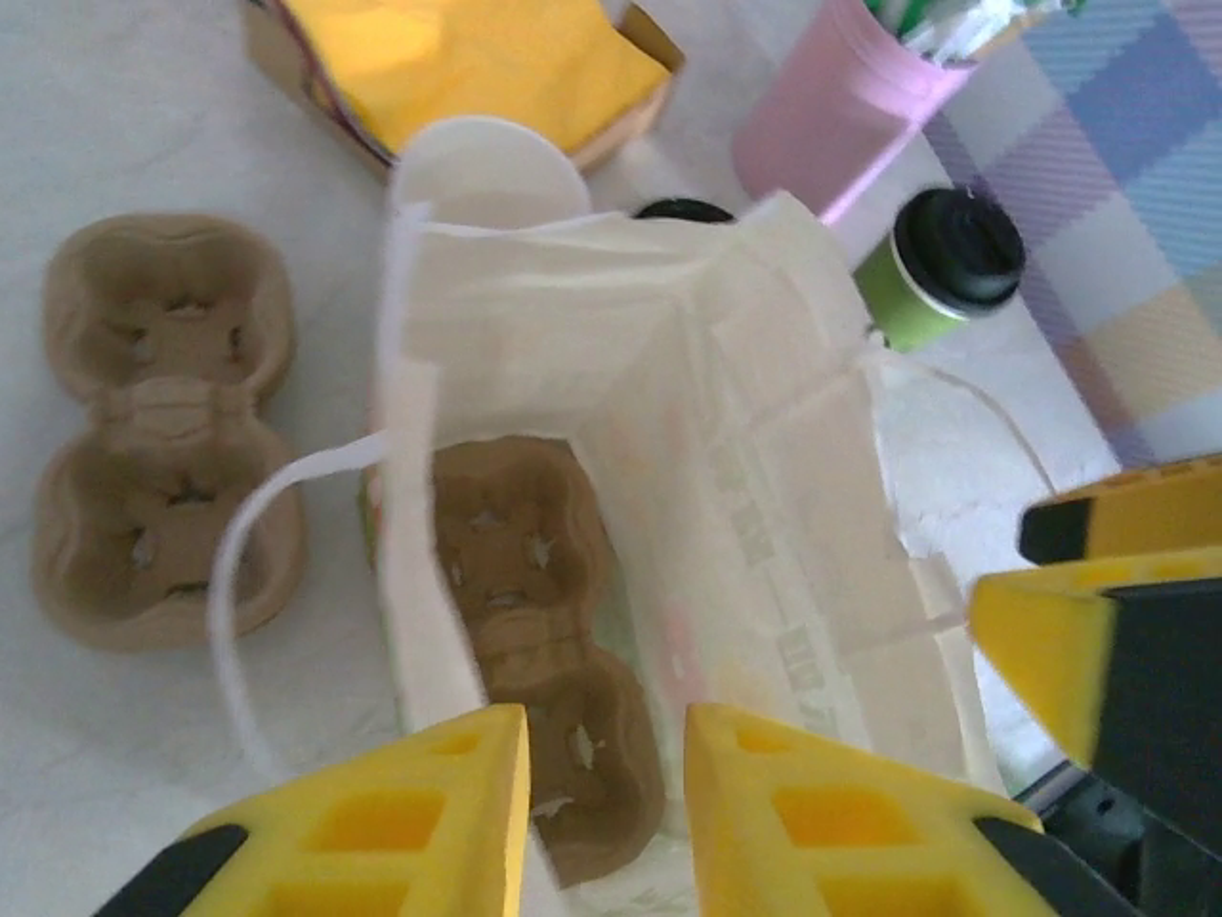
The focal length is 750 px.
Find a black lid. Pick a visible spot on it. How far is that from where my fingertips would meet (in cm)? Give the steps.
Where the fingertips would meet: at (606, 744), depth ≈ 9.3 cm
Black lid: at (961, 249), depth ≈ 44.9 cm
Ahead = object depth - fingertip depth = 44.9 - 9.3 = 35.6 cm
Right of the fingertips ≈ 21.7 cm
Down from the fingertips ≈ -16.3 cm
Distance = √(ahead² + right² + down²) = √(35.6² + 21.7² + (-16.3)²) = 44.8 cm
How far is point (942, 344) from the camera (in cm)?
58.5
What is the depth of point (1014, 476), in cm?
56.3
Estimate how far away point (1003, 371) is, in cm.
59.7
